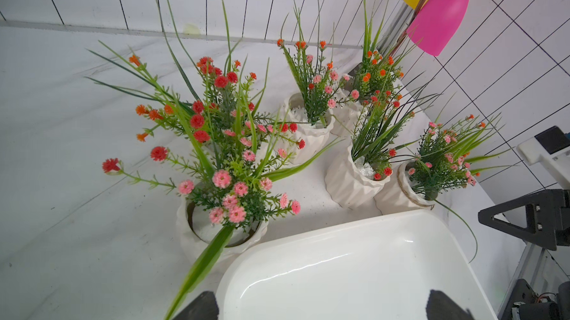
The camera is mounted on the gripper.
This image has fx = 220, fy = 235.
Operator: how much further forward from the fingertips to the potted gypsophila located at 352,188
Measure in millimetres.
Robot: 228 millimetres
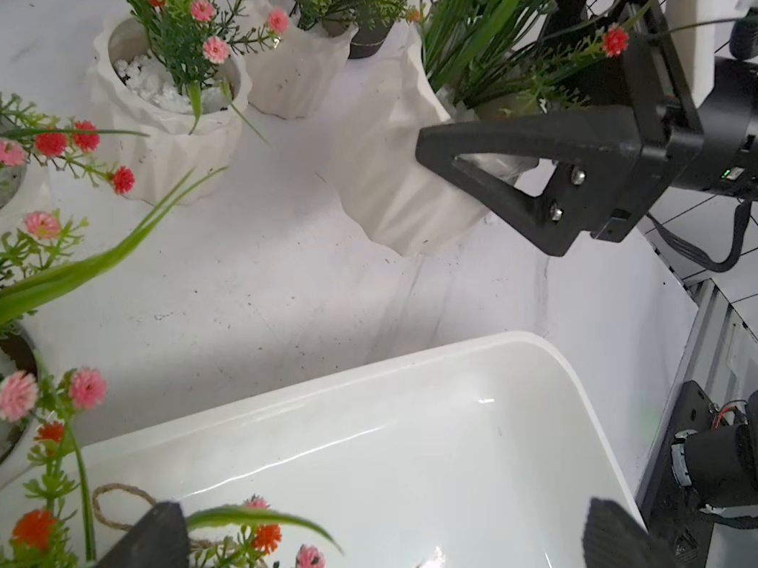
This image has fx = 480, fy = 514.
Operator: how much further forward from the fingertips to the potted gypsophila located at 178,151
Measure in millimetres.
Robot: 210 millimetres
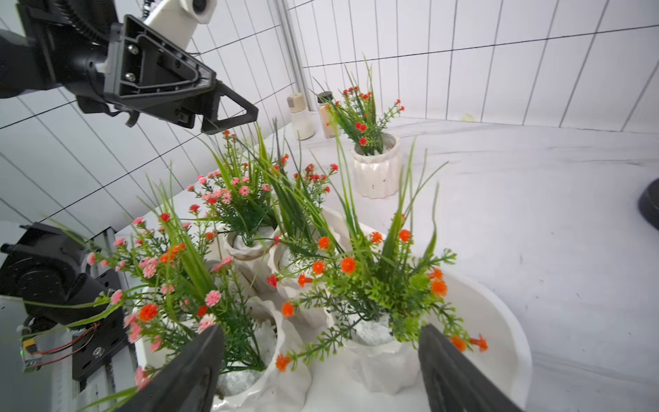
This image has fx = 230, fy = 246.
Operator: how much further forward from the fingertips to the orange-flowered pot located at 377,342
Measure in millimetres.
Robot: 53 millimetres
